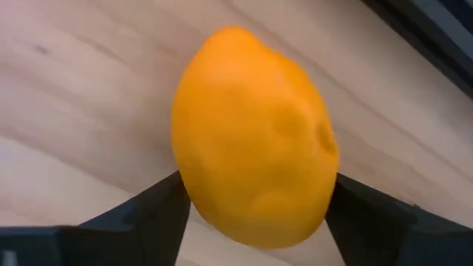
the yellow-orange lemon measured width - 6.7cm.
